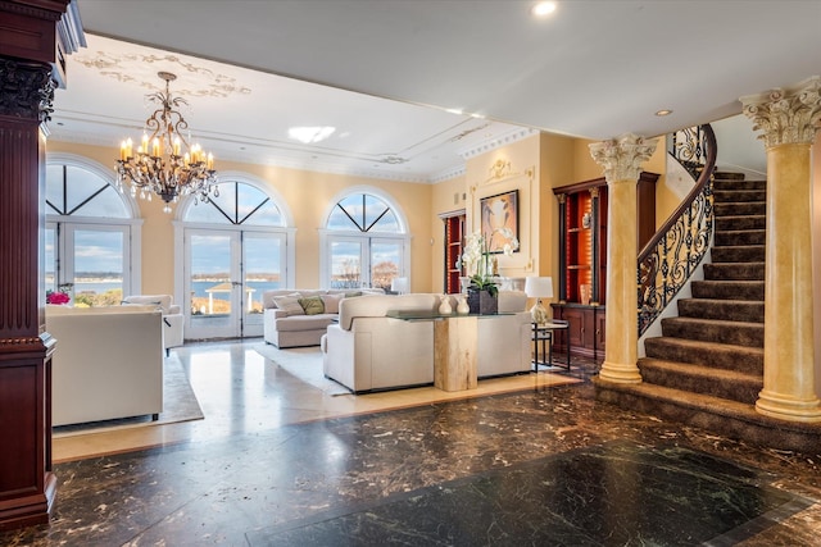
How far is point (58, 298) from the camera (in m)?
4.846
